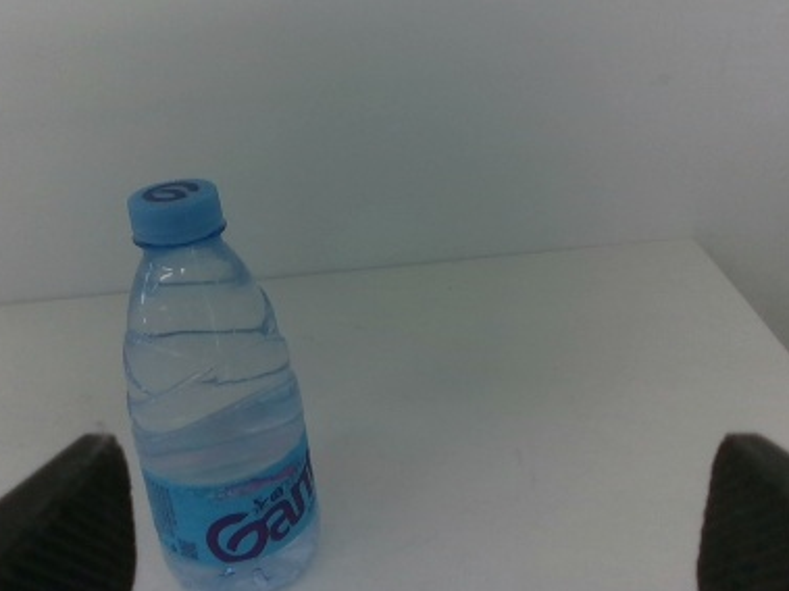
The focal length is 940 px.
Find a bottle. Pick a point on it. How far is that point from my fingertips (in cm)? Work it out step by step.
Where the fingertips would meet: pixel (413, 512), depth ≈ 11.9 cm
Bottle: pixel (213, 386), depth ≈ 34.2 cm
Forward = object depth − fingertip depth = 34.2 − 11.9 = 22.3 cm
Right of the fingertips ≈ -5.9 cm
Down from the fingertips ≈ 1.4 cm
Distance = √(forward² + right² + down²) = √(22.3² + (-5.9)² + 1.4²) = 23.1 cm
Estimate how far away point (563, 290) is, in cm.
60.4
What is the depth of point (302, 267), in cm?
66.7
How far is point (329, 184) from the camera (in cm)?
64.1
